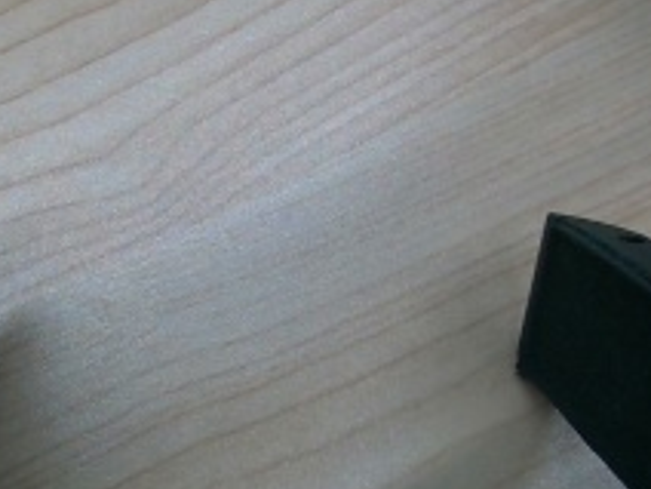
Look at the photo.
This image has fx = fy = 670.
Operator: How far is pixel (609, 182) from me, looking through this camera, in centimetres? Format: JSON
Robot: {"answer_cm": 13.9}
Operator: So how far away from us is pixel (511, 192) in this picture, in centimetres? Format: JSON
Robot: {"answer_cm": 13.5}
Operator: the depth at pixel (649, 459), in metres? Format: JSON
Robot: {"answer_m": 0.084}
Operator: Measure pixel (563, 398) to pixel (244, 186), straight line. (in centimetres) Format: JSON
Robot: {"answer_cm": 6.4}
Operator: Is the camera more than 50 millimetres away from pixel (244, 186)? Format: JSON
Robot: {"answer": true}
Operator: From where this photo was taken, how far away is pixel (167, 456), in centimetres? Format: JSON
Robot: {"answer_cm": 10.5}
